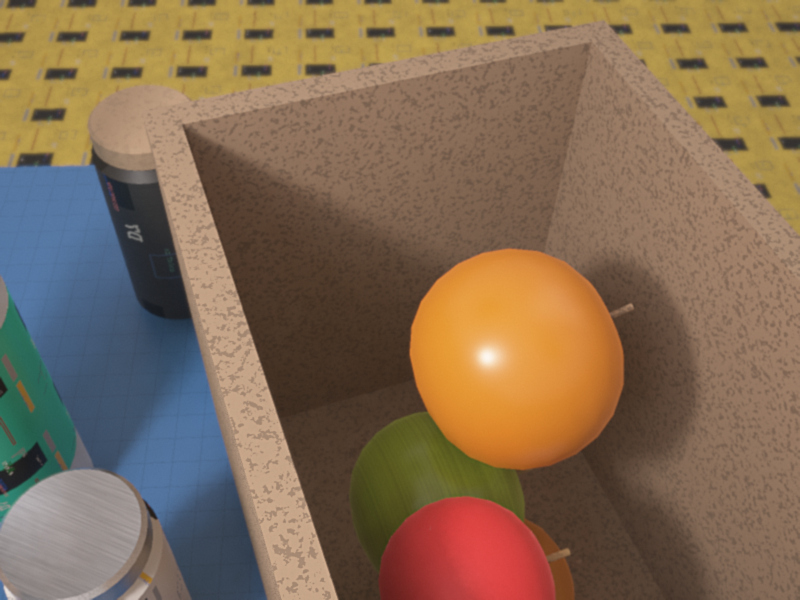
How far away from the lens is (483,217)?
43.1 centimetres

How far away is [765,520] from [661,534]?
9.2 centimetres

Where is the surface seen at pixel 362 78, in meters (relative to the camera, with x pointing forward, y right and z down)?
(0.349, -0.015, -0.089)

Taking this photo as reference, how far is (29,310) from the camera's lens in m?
0.548

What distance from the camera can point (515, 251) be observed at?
0.313 metres

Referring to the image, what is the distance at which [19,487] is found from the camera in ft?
1.324

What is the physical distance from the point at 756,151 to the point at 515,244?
5.710 ft

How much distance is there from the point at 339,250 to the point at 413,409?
133mm

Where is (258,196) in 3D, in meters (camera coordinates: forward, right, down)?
(0.368, -0.060, -0.044)

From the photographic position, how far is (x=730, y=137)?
202.3 centimetres

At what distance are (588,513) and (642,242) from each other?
16.8cm

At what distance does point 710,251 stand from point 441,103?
124mm

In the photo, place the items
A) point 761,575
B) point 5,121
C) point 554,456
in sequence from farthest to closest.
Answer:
point 5,121
point 761,575
point 554,456

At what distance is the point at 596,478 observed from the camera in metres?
0.480

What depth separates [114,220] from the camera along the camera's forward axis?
488 mm

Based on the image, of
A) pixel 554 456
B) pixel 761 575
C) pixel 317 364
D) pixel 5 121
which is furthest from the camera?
pixel 5 121

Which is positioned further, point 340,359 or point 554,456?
point 340,359

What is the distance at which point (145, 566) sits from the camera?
33.3 centimetres

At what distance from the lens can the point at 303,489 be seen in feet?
1.546

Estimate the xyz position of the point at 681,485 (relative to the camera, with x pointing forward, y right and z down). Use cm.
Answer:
(39.3, 12.7, 8.4)

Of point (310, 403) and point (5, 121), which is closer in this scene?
point (310, 403)

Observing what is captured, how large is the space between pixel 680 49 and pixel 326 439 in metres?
2.044
